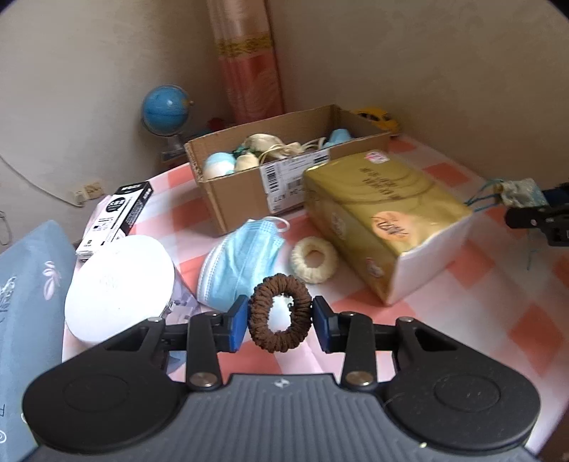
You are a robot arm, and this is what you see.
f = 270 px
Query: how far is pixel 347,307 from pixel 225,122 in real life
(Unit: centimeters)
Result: ~114.3 centimeters
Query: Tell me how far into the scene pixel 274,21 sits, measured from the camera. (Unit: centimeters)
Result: ~62.3 centimeters
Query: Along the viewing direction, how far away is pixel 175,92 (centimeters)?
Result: ~85.2 centimeters
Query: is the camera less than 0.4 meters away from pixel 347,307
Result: Yep
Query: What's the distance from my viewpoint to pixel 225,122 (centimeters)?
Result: ~112.4 centimeters
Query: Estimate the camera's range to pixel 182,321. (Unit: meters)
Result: ~0.184 meters
